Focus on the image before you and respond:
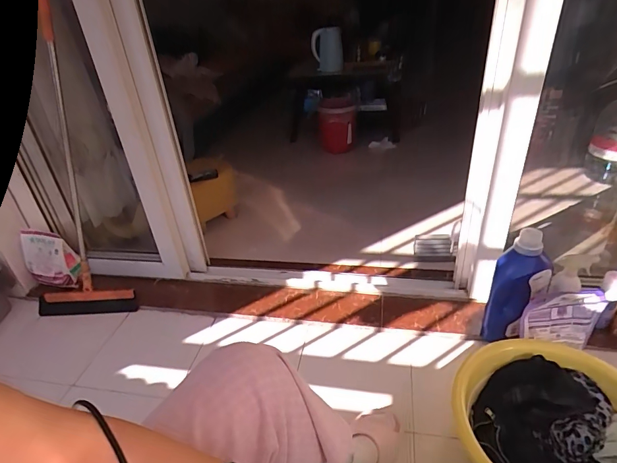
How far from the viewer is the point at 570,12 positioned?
1.93m

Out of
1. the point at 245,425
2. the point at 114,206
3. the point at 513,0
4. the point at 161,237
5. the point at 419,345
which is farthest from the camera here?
the point at 114,206

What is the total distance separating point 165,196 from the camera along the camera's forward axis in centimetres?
123.3

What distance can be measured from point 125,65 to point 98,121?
407mm

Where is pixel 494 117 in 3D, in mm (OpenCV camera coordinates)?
(429, -264, 898)

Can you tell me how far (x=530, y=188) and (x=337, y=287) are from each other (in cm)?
110.9

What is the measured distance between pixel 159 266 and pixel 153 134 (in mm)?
470

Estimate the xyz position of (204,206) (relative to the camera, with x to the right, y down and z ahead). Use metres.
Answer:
(-0.414, -0.101, 1.555)

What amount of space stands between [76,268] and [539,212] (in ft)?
5.79

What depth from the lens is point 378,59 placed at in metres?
2.07

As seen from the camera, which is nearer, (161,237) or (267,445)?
(267,445)

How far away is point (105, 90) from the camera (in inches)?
40.74

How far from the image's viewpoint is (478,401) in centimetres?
86.2

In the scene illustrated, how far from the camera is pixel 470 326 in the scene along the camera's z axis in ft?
3.68

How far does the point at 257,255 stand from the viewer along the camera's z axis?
157.1 centimetres

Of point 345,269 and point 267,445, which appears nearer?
point 267,445

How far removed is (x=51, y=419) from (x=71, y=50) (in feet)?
4.01

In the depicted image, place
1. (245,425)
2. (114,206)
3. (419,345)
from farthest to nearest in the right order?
(114,206)
(419,345)
(245,425)

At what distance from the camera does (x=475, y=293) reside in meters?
1.17

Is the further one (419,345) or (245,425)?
(419,345)

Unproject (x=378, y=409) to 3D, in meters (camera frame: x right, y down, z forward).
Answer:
(0.165, 0.424, 0.926)

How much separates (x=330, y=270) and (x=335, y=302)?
156mm

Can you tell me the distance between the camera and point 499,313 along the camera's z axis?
1019mm
